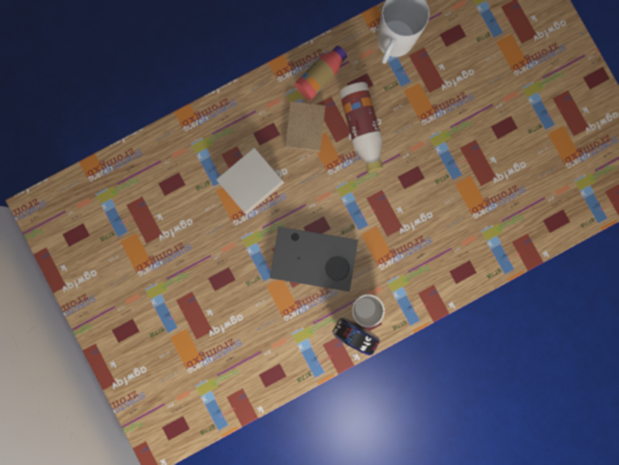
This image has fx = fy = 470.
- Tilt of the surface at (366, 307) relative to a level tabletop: 0°
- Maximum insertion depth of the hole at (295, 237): 2.2 cm
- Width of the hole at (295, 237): 1.6 cm
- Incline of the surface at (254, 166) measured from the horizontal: 0°
